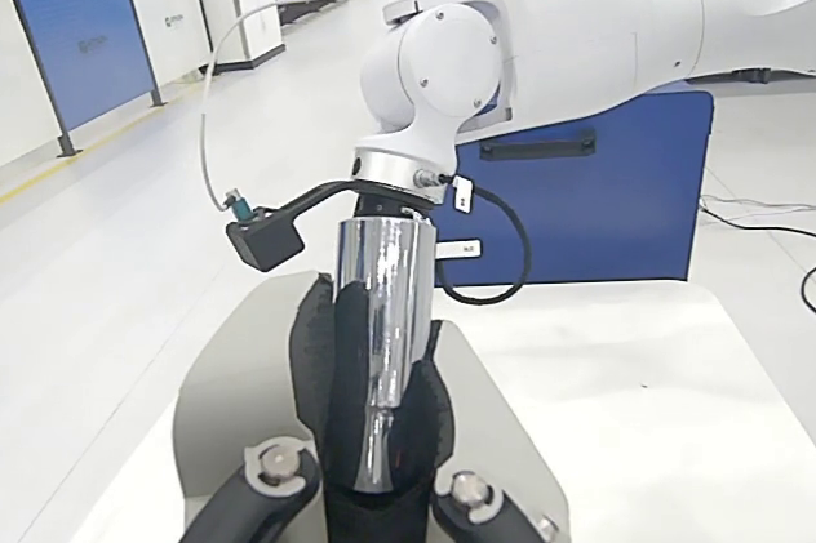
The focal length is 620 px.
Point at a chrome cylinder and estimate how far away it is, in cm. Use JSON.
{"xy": [387, 254], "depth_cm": 12.7}
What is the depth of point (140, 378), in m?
1.830
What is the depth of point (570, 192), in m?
0.784
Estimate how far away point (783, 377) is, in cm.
153.3
